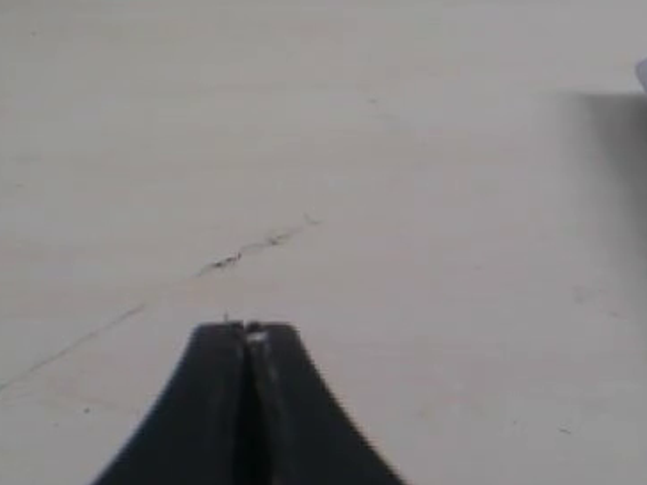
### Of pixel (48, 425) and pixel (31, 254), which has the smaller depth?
pixel (48, 425)

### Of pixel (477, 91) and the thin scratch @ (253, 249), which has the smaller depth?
thin scratch @ (253, 249)

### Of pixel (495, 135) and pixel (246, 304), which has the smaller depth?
pixel (246, 304)

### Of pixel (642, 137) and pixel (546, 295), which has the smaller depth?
pixel (546, 295)

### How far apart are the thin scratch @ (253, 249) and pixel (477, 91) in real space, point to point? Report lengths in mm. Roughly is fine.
181

